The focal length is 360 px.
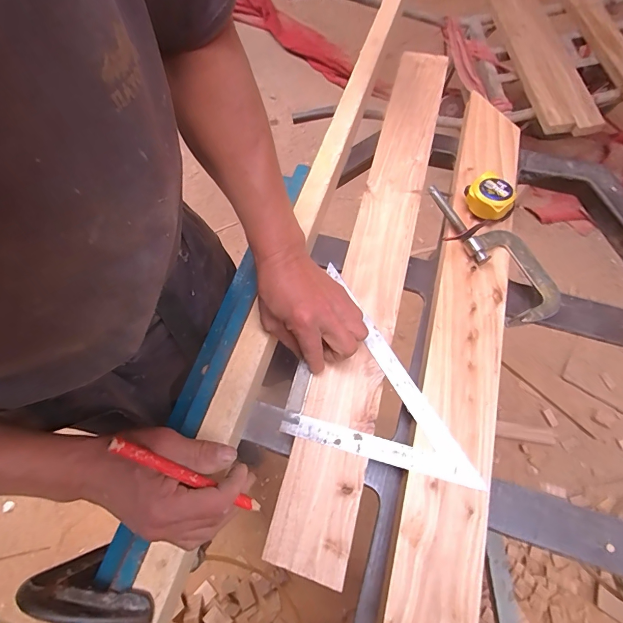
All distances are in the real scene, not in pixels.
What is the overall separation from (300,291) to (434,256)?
0.24m

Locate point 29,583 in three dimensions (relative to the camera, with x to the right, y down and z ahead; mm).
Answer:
(-248, 239, 320)

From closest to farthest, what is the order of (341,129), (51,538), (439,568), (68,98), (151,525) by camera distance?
(68,98)
(151,525)
(439,568)
(341,129)
(51,538)

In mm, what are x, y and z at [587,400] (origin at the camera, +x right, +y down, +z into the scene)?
(913, 294, 1204)

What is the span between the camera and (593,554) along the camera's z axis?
364mm

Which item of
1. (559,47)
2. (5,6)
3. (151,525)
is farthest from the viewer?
(559,47)

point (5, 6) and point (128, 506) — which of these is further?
point (128, 506)

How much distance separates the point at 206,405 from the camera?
1.279 ft

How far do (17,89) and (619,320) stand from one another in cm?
61.7

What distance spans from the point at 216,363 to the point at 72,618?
0.24 metres

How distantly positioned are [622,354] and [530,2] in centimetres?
150.0

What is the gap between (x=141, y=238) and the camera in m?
0.26

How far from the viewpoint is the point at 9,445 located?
27.9 cm

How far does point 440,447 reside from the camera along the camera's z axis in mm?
375

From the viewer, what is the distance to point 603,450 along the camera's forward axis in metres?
1.13

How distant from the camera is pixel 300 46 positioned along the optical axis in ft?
7.02

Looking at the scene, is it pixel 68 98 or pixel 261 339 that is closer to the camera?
pixel 68 98

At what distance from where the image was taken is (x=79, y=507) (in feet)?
3.64

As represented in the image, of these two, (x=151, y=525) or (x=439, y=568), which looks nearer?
(x=151, y=525)

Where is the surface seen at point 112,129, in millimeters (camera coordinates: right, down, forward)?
(-116, -106, 212)

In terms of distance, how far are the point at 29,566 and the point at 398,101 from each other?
55.15 inches

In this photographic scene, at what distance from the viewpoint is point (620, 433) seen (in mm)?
1156

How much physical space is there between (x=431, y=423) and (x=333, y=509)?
13.4 cm
